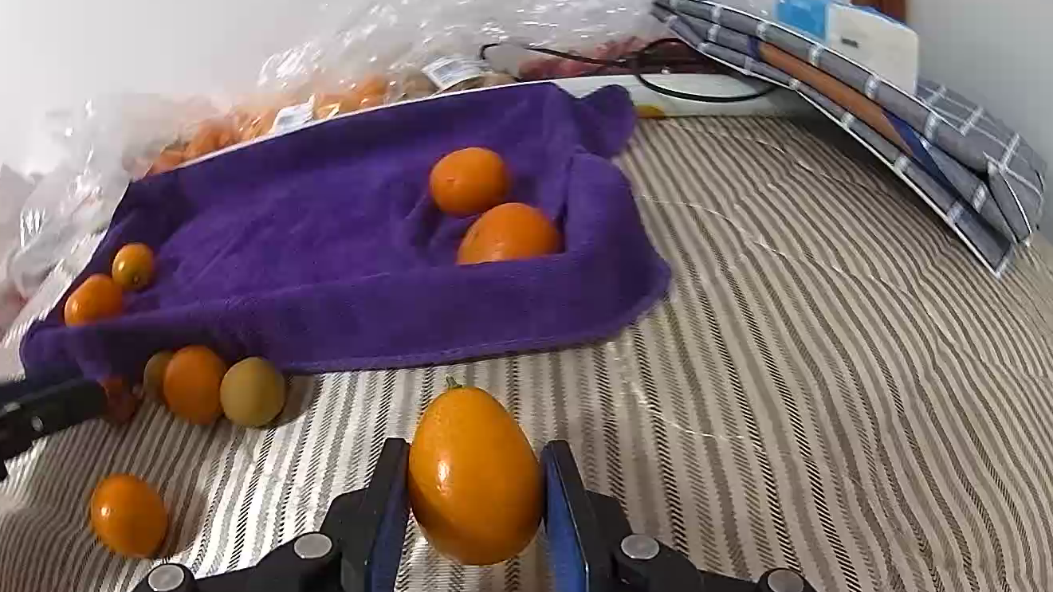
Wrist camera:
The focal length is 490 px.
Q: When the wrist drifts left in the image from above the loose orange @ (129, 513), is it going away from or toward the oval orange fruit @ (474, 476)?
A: away from
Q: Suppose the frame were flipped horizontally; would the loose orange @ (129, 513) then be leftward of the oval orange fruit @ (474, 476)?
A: no
